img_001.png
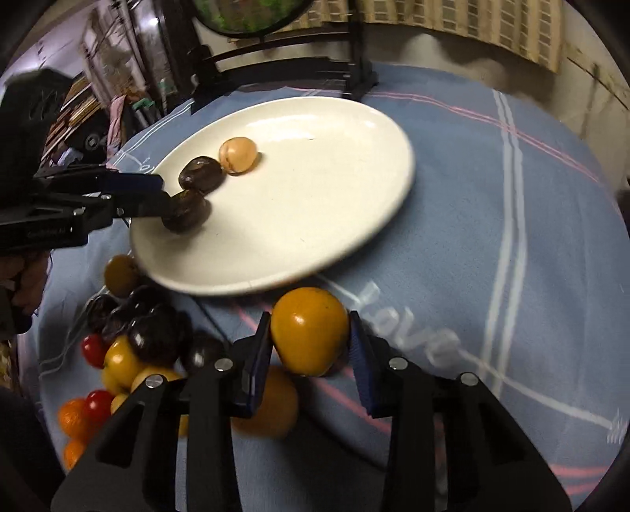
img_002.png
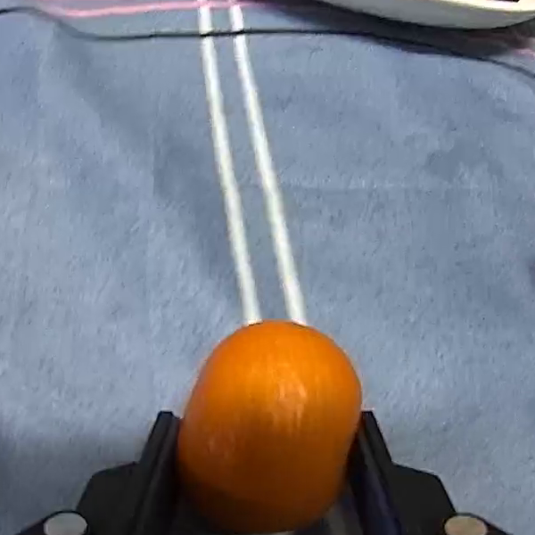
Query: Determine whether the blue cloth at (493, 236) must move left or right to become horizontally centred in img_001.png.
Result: left
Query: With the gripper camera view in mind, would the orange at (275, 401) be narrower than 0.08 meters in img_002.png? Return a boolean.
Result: True
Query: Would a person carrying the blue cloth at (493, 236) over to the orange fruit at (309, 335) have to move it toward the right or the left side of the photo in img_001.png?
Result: left
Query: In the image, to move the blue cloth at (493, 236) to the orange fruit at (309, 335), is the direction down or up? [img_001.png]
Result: down
